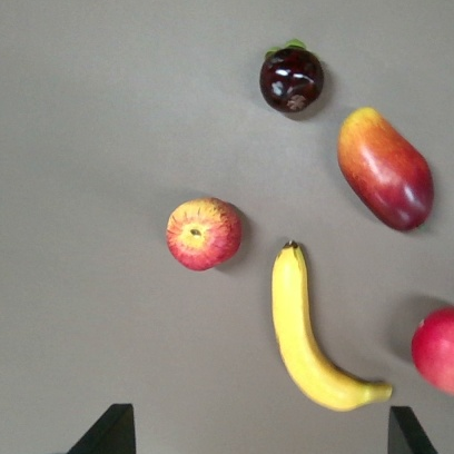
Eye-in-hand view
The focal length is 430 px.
<question>Please find the distance between the banana seen at (x=307, y=334) and the gripper's fingertips. (in cm) Number only.</question>
<answer>28.3</answer>
